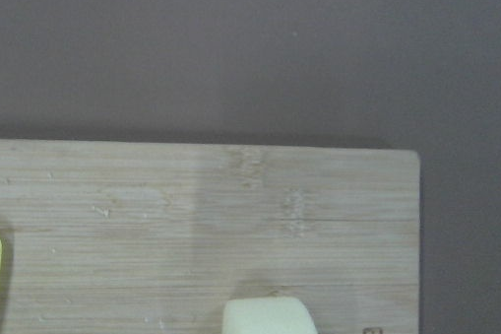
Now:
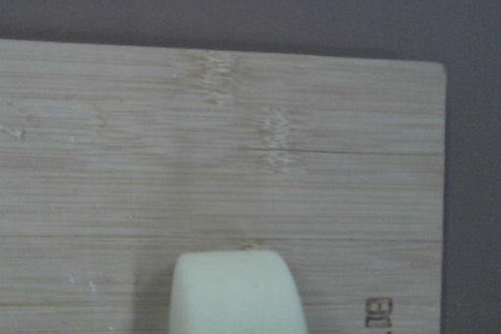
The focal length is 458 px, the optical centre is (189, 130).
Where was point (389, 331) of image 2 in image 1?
out of view
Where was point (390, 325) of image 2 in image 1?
out of view
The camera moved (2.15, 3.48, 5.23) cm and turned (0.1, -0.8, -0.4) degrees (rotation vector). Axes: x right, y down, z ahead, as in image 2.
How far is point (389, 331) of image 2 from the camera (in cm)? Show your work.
Same point in image 1: out of view, so can't triangulate
Depth ~ 15.9 cm
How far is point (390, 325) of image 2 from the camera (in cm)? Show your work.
Same point in image 1: out of view, so can't triangulate
Depth ~ 15.9 cm
